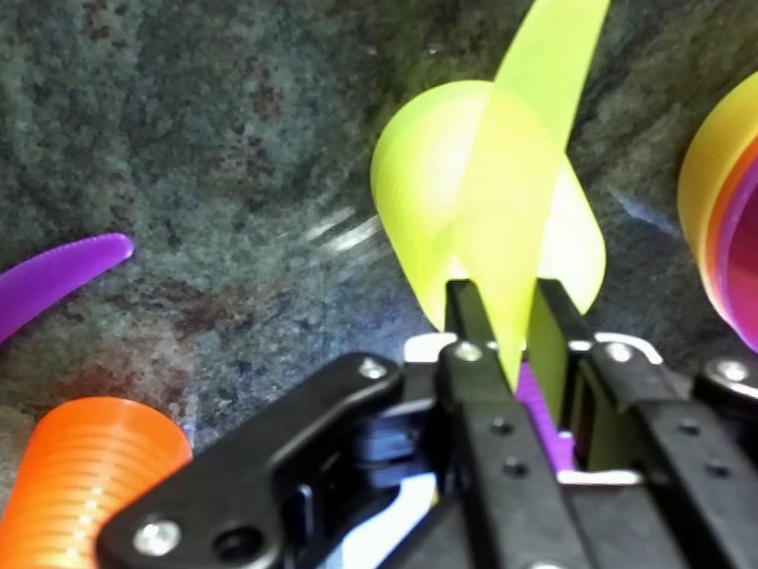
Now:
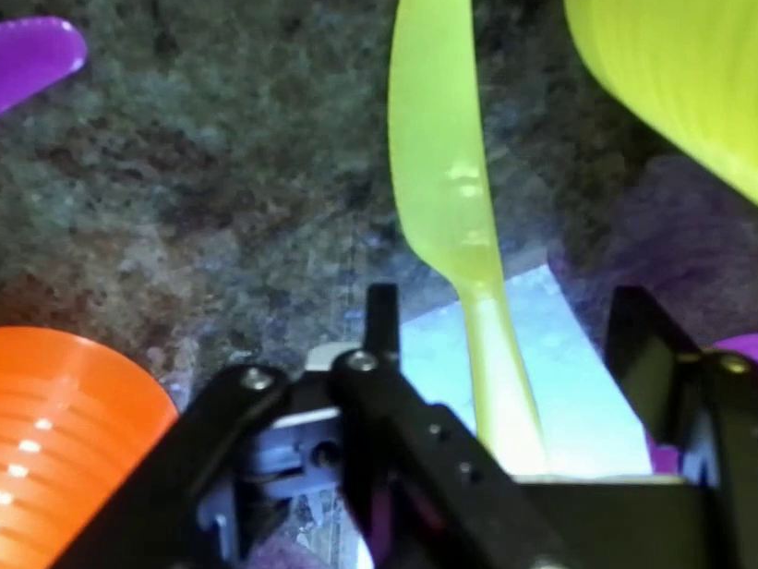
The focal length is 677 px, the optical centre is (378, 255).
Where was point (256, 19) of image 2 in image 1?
[220, 225]
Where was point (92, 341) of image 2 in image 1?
[136, 402]
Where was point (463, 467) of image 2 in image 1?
on the gripper
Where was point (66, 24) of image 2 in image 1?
[123, 236]
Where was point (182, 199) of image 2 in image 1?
[186, 316]
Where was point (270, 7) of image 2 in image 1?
[227, 219]
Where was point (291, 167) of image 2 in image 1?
[245, 294]
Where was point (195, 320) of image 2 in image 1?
[196, 383]
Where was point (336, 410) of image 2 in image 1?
on the gripper
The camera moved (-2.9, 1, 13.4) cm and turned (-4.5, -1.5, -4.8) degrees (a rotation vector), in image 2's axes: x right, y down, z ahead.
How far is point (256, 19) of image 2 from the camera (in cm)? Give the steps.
Match in image 1: (220, 225)
Lens distortion: small
Corrected for the turn = (220, 225) rotated by (4.5, 1.5, 4.8) degrees = (243, 159)
Disparity in y = 159 - 19 = 140 px
Pixels from centre = 159 - 255 = -96 px
Depth = (focal length * move down - pixels from centre * move ahead) / disparity = (677 * 1 - (-96) * 13.4) / 140 = (677 - (-1286.4)) / 140 = 1963.4 / 140 = 14.0 cm
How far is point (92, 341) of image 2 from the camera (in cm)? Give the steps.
Match in image 1: (136, 402)
Lens distortion: small
Corrected for the turn = (136, 402) rotated by (4.5, 1.5, 4.8) degrees = (150, 327)
Disparity in x = 150 - 92 = 58 px
Pixels from centre = 150 - 378 = -228 px
Depth = (focal length * move right - pixels from centre * move ahead) / disparity = (677 * (-2.9) - (-228) * 13.4) / 58 = (-1963.3 - (-3055.2)) / 58 = 1091.9 / 58 = 18.8 cm
